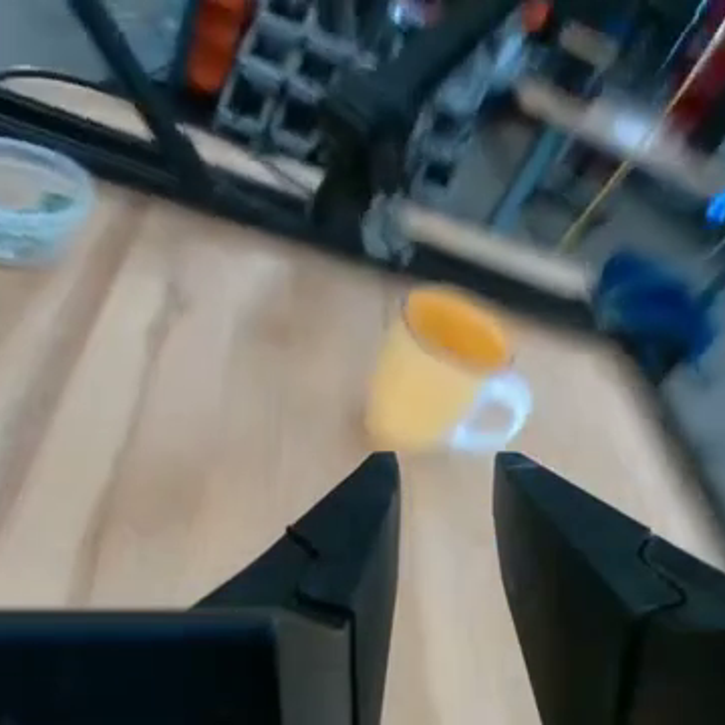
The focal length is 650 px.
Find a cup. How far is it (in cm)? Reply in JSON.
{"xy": [446, 379], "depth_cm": 42.9}
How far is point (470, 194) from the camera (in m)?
3.25
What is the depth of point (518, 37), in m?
2.09
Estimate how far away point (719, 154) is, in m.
2.51
